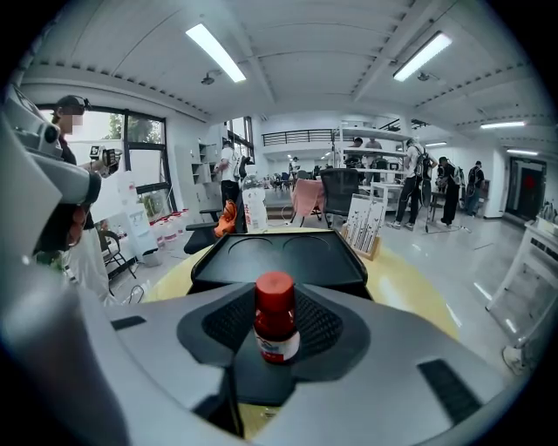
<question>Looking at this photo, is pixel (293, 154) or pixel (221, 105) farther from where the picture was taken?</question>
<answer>Pixel (293, 154).</answer>
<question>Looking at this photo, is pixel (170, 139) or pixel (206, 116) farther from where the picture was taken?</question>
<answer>Pixel (206, 116).</answer>
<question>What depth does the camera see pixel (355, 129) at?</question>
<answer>~2.05 m.</answer>
